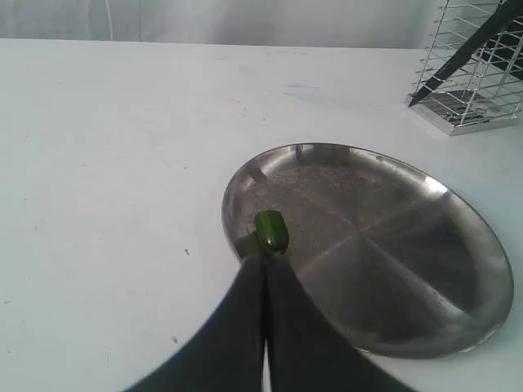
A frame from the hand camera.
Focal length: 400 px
How far is the vegetable @ [271, 229] from my fingertips (inches)? Round it. Spell it out. -> Eight inches.
